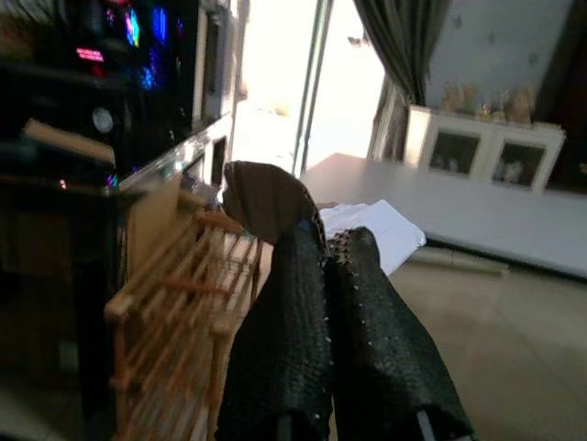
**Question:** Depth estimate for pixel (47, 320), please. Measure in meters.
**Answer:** About 0.904 m from the camera.

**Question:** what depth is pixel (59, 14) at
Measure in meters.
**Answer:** Its depth is about 1.079 m.

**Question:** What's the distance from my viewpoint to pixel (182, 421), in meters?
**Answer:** Pixel (182, 421) sits about 0.968 m away.

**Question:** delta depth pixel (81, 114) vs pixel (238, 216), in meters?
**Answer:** 0.753 m farther.

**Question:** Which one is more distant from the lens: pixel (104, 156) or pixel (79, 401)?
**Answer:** Pixel (79, 401).

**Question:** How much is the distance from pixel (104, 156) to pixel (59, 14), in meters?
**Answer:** That's roughly 0.643 m.

